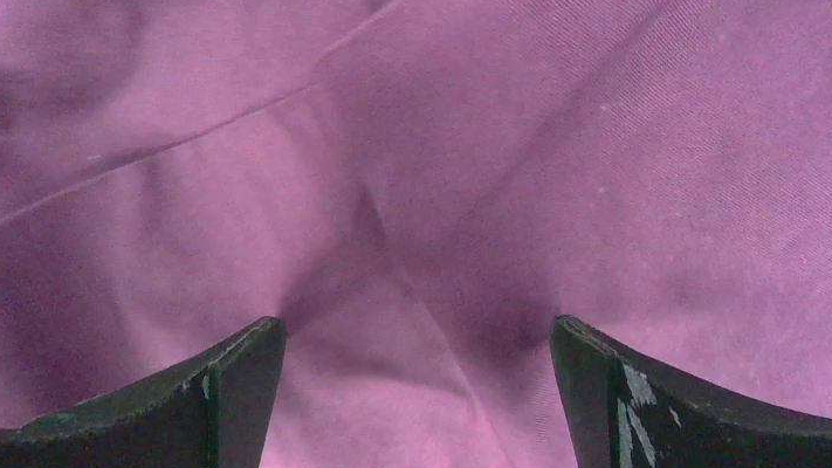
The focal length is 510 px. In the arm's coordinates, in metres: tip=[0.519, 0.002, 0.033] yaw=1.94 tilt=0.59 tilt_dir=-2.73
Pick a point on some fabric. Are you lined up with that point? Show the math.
Fabric: pixel (412, 153)
Where the gripper would land: (418, 325)
Offset right in the image ≈ -0.002 m
Offset up in the image ≈ 0.051 m
Image right, in the arm's axes = (cos(yaw), sin(yaw)) = (cos(1.94), sin(1.94)) = (-0.361, 0.933)
Image up, in the arm's axes = (-sin(yaw), cos(yaw)) = (-0.933, -0.361)
Move = offset right · image right + offset up · image up = -0.002 · (-0.361, 0.933) + 0.051 · (-0.933, -0.361) = (-0.047, -0.020) m
Goal = tip + move = (0.519, 0.002) + (-0.047, -0.020) = (0.472, -0.018) m
Length of the move = √((-0.047)² + (-0.020)²) = 0.051 m
Lined up (within 0.02 m)? 0.051 ≥ 0.02, so no
